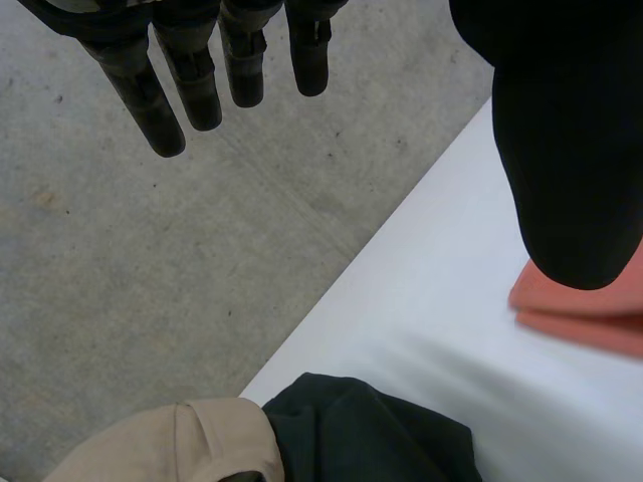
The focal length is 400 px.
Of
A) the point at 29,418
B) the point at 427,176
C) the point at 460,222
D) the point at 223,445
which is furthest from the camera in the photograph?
the point at 427,176

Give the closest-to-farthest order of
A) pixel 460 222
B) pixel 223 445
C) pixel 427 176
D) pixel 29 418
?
pixel 223 445, pixel 460 222, pixel 29 418, pixel 427 176

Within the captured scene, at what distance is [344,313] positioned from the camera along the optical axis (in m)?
0.551

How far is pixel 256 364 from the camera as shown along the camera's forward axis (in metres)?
0.646

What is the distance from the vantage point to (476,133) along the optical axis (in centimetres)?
67.2

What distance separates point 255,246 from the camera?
0.642 meters

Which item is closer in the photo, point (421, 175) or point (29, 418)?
point (29, 418)

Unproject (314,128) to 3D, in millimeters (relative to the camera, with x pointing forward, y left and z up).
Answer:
(668, 13, 197)

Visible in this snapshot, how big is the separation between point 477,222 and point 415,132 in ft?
1.097

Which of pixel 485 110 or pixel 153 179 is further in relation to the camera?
pixel 485 110

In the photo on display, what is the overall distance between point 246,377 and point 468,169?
0.476 meters

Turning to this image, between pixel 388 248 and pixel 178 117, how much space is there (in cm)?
37.8

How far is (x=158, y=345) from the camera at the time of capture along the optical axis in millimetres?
600

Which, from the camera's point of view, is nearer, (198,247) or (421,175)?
(198,247)

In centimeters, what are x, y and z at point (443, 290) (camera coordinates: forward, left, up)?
(39.9, -12.3, -4.7)

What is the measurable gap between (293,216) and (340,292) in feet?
0.489

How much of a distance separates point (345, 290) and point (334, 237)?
0.109 m

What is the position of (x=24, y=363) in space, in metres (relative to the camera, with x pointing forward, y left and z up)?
(0.548, 0.418, -0.167)

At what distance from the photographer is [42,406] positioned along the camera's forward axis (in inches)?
21.88

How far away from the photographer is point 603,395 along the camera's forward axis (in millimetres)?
224

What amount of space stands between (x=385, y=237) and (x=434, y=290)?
0.797 ft

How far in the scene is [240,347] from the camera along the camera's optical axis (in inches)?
25.12

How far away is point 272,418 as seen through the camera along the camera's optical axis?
11.91 inches
